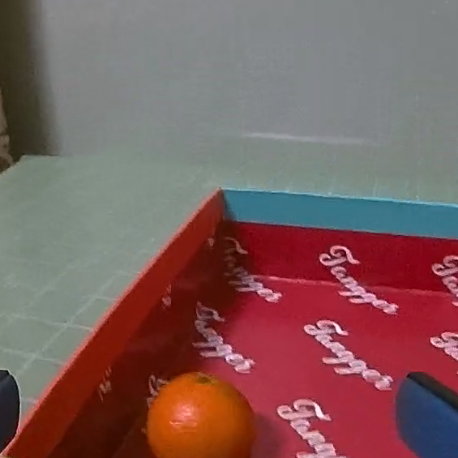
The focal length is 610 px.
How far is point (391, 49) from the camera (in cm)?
54.7
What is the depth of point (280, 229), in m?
0.366
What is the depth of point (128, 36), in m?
0.646
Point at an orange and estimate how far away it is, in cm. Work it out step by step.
Pixel: (199, 420)
Opposite edges: (148, 414), (254, 439)
Apparent size = sqrt((254 - 148)^2 + (439 - 414)^2) = 109 px
Physical size ≈ 4.1 cm
Distance = focal length * physical size / apparent size = 610 * 4.1 / 109 = 22.9 cm
